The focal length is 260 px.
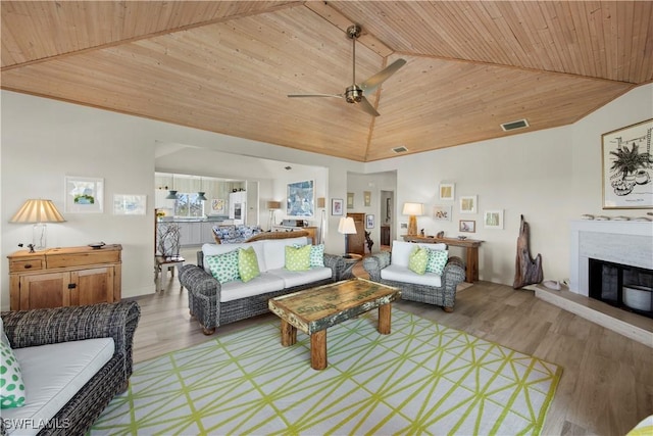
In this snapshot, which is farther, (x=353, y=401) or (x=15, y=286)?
(x=15, y=286)

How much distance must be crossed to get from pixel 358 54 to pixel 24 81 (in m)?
4.23

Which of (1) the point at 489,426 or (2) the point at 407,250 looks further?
(2) the point at 407,250

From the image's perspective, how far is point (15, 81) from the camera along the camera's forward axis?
124 inches

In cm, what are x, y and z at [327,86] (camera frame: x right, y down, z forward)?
(1, -211, 416)

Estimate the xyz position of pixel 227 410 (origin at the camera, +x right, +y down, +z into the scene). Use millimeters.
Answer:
(-696, 1350, 1814)

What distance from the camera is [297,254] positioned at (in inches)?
152

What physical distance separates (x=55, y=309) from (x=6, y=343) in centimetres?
40

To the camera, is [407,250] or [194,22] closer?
[194,22]

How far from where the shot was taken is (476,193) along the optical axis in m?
5.32

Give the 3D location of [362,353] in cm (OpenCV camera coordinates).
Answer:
(35, 132, 252)

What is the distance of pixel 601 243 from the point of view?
352cm

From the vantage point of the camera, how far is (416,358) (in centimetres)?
243

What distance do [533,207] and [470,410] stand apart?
417 cm

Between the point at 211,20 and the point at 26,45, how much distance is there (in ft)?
6.05

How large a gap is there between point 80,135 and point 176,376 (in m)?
3.64

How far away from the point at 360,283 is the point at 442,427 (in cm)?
169

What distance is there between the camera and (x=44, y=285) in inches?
122

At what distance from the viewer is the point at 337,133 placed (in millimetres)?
5699

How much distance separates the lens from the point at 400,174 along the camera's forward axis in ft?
21.9

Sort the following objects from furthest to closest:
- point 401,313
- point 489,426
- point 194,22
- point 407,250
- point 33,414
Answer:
point 407,250 > point 401,313 > point 194,22 > point 489,426 > point 33,414

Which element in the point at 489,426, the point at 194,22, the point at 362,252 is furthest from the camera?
the point at 362,252

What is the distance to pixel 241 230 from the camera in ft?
24.8
